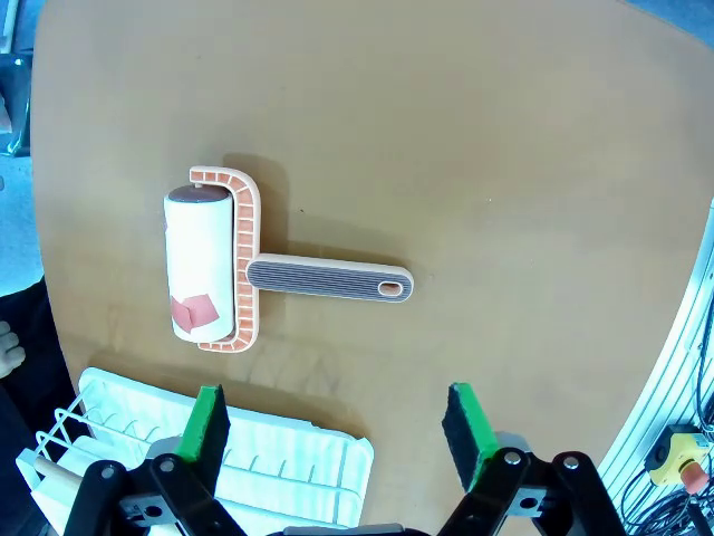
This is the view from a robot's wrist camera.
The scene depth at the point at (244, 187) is twenty-five centimetres.
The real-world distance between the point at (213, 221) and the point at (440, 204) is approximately fifteen centimetres.
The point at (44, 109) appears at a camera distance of twenty-seven centimetres.
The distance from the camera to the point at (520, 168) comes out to twenty-four centimetres.
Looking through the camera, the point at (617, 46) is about twenty centimetres away.
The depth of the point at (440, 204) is twenty-six centimetres.
